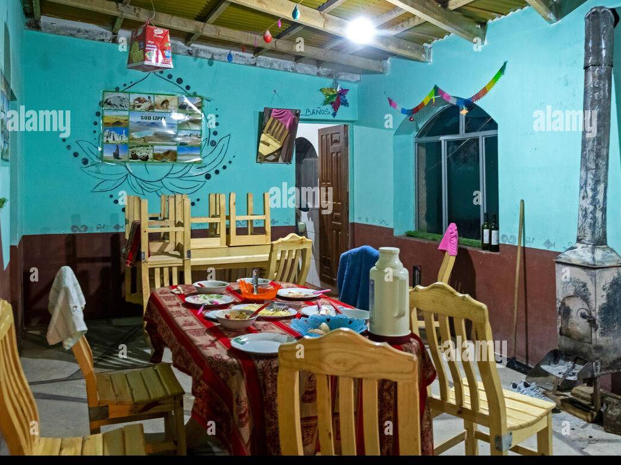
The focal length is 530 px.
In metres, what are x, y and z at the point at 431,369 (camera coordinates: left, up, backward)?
(-0.49, -0.55, -2.15)

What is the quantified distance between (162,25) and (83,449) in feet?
14.0

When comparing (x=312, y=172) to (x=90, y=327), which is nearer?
(x=90, y=327)

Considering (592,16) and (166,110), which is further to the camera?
(166,110)

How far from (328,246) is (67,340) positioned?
211 inches

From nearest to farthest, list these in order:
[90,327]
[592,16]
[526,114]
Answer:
[592,16] → [526,114] → [90,327]

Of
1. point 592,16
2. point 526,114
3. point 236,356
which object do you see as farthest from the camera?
point 526,114

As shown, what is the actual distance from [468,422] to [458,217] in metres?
3.20

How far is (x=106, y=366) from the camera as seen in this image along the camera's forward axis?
402 centimetres

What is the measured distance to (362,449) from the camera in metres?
2.04

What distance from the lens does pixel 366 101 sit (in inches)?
254

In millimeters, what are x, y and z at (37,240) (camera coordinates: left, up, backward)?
(2729, -79, -5225)

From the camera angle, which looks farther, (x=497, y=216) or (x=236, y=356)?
(x=497, y=216)

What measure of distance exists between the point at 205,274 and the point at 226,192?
1272 mm

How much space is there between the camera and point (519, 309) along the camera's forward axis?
4294mm

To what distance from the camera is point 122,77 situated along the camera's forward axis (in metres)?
5.51

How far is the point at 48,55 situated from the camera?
521 centimetres

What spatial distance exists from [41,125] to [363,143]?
3.61 metres

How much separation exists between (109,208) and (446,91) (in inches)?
143

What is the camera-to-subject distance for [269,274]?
3.86 metres

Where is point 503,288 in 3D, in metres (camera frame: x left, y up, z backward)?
(-1.61, -0.47, -4.46)

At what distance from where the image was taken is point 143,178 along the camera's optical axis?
565cm

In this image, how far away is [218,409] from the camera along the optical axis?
187 centimetres
